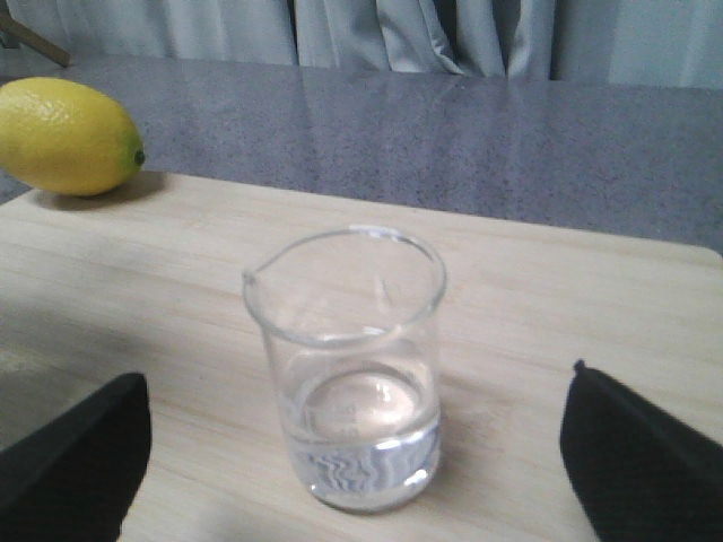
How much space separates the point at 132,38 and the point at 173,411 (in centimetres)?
71.0

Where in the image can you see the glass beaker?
(351,368)

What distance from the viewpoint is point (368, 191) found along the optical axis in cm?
35.2

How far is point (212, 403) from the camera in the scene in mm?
179

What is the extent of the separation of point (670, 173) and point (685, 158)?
2.8 centimetres

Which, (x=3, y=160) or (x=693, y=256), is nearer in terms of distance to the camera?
(x=693, y=256)

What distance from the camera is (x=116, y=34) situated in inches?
29.56

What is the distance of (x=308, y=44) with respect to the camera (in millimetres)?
634

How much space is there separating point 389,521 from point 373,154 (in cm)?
30.1

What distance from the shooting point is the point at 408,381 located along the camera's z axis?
148 mm

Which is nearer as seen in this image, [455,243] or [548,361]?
[548,361]

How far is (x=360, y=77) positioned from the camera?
1.933 ft

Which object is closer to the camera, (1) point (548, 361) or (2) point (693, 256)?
(1) point (548, 361)

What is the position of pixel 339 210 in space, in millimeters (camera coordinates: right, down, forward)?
(-14, -26, 291)

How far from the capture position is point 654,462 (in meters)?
0.088

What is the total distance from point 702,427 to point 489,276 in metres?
0.094

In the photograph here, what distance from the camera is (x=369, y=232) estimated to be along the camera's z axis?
0.521 feet

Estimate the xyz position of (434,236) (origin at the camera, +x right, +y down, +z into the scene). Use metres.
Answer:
(0.033, -0.011, 0.262)
